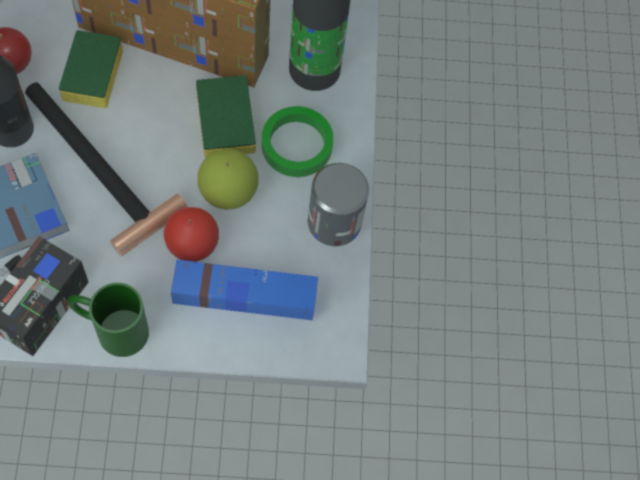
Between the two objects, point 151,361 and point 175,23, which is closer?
point 151,361

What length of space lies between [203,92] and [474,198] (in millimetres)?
1070

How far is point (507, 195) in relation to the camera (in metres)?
2.52

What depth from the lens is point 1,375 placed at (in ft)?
7.48

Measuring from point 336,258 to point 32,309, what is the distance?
0.40 metres

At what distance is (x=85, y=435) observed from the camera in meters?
2.24

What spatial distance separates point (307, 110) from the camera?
1.58 meters

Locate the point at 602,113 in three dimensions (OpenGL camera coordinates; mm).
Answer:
(658, 295, -2620)

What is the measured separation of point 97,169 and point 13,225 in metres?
0.13

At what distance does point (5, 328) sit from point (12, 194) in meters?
0.21

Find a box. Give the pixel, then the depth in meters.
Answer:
(38, 294), 1.393 meters

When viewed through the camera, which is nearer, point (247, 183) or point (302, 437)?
point (247, 183)

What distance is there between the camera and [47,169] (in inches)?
60.79

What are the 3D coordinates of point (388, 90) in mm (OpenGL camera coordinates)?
(159, 347, -2610)

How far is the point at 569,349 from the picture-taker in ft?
7.79

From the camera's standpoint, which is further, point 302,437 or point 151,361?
point 302,437

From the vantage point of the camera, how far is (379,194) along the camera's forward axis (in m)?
2.50

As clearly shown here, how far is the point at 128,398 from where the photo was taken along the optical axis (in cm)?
227.5
